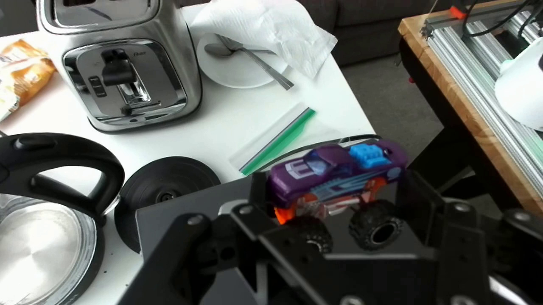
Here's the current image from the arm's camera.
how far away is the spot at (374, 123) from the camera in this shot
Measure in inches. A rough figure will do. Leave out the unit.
58
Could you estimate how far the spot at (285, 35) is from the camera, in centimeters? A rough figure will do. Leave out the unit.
58
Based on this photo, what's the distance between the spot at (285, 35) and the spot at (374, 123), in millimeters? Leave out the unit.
994
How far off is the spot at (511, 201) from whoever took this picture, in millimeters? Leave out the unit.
581
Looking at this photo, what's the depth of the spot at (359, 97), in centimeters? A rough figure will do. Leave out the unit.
154
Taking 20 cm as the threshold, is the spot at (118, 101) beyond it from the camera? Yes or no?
yes
